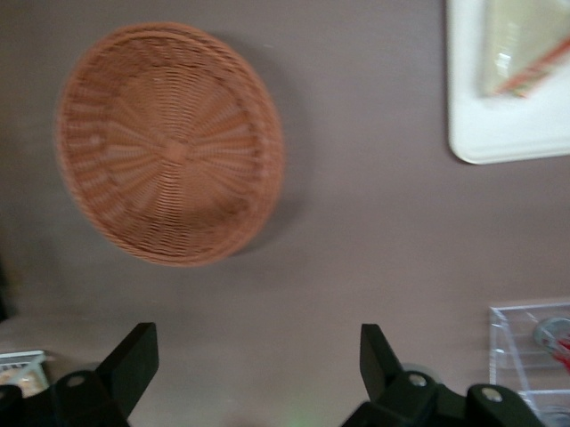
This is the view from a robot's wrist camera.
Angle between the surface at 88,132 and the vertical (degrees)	39
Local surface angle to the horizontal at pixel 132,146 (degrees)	2
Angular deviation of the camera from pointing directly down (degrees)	17
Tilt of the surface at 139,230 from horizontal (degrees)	56
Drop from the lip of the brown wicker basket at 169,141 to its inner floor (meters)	0.045
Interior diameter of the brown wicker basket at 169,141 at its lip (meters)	0.274
